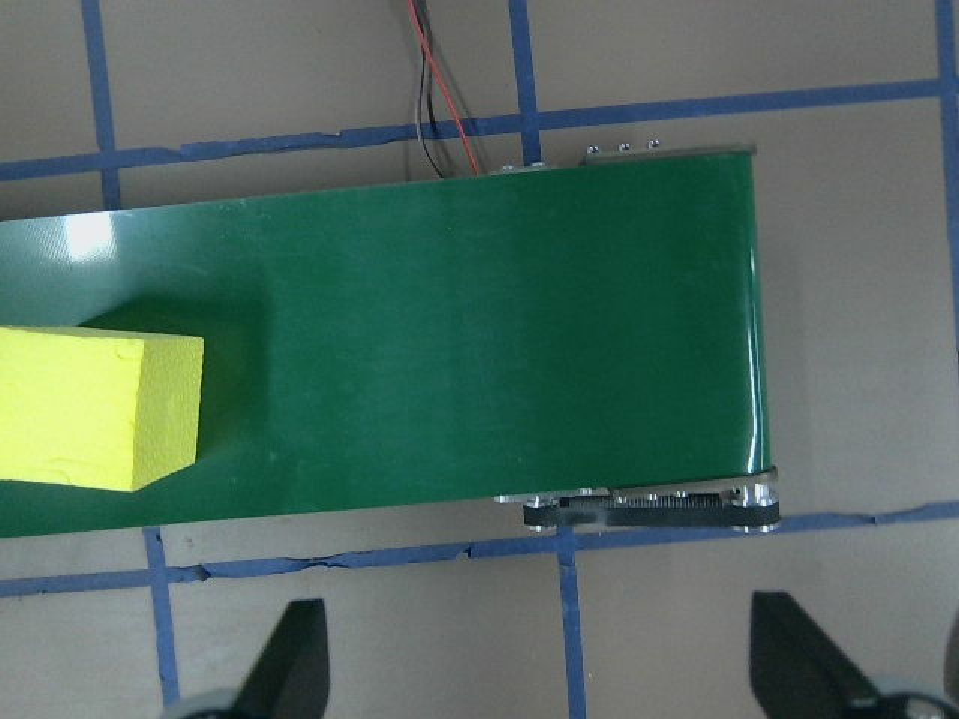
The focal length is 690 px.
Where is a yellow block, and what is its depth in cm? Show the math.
Pixel: (98, 403)
Edge pixels: (91, 485), (102, 330)
Apparent size = √((102 − 91)² + (485 − 330)²) = 155 px
Physical size ≈ 6.2 cm
Distance = focal length × physical size / apparent size = 690 × 6.2 / 155 = 27.6 cm
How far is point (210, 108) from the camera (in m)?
0.397
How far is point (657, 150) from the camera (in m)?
0.392
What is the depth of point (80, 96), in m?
0.398
